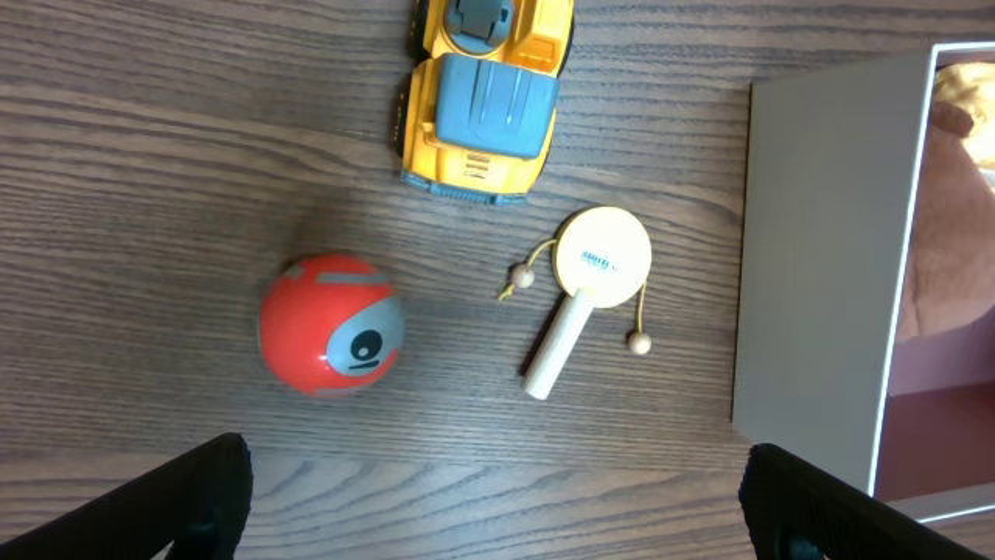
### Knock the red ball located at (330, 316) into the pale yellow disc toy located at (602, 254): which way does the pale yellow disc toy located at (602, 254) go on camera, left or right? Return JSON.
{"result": "right"}

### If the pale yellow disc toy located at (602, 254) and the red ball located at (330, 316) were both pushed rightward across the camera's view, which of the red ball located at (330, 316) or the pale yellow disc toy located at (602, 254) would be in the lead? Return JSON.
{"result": "the pale yellow disc toy"}

